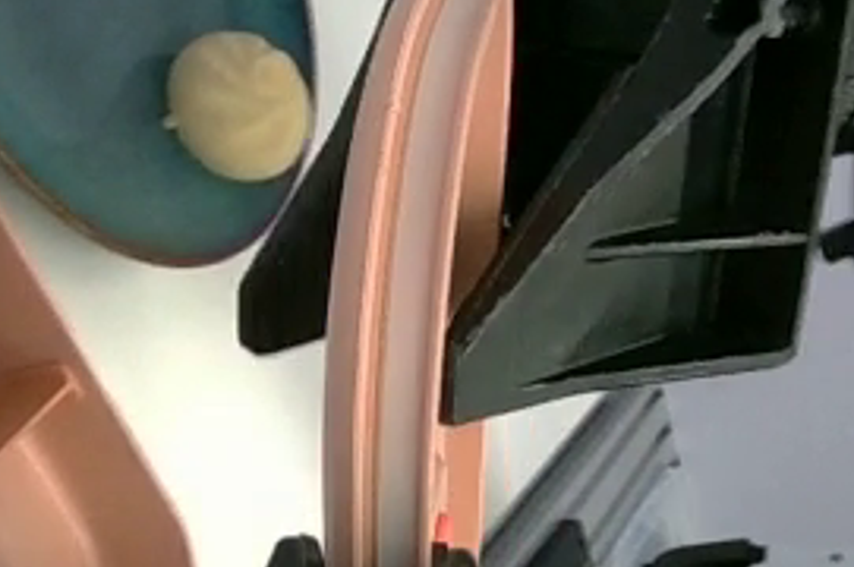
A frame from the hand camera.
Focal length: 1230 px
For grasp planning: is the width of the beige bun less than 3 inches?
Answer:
yes
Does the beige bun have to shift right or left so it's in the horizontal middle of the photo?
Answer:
right
